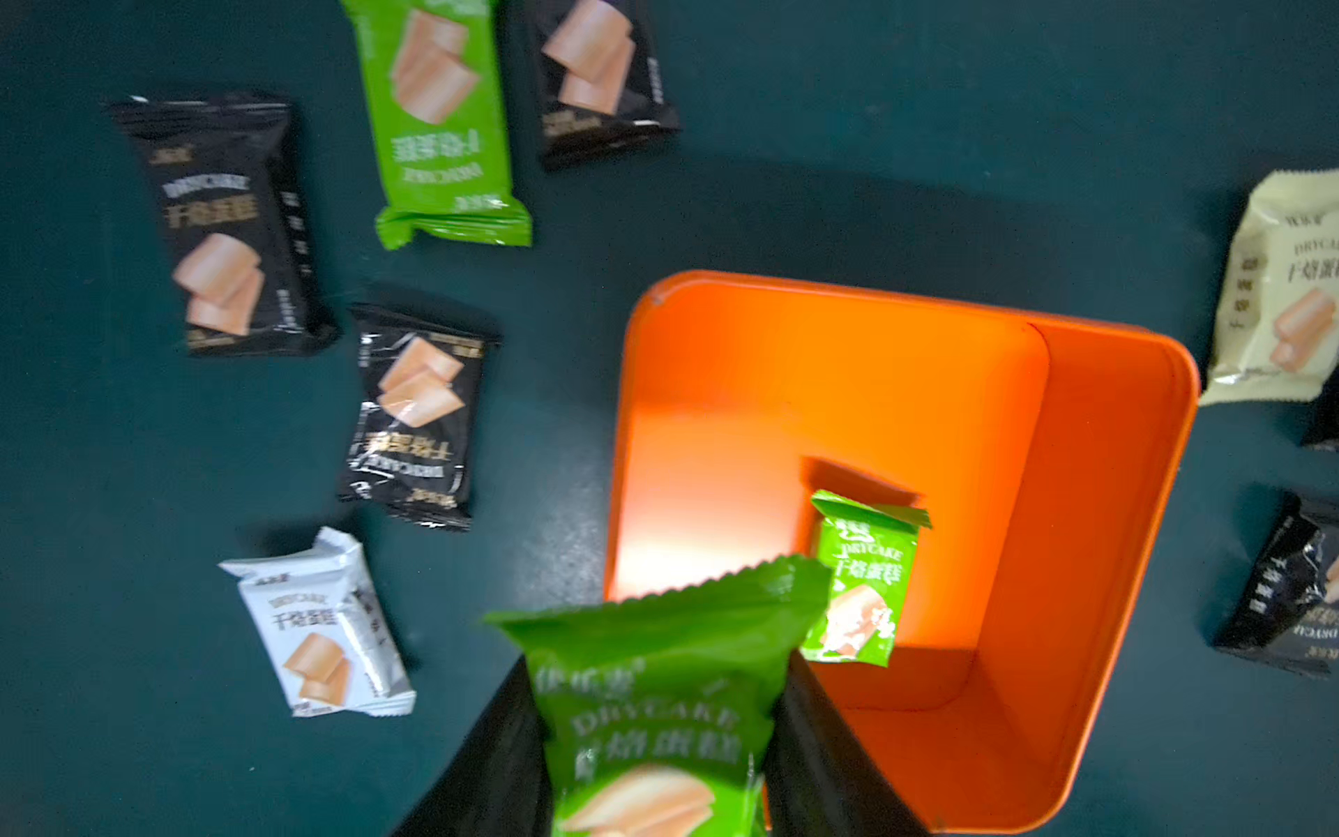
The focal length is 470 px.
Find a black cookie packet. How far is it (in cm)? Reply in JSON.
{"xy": [420, 361], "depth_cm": 17.2}
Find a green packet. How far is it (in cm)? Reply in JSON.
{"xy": [425, 42], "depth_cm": 15.5}
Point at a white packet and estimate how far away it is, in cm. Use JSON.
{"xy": [309, 594], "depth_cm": 18.7}
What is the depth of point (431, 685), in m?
0.218
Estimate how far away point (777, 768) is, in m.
0.076
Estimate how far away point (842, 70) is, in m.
0.175
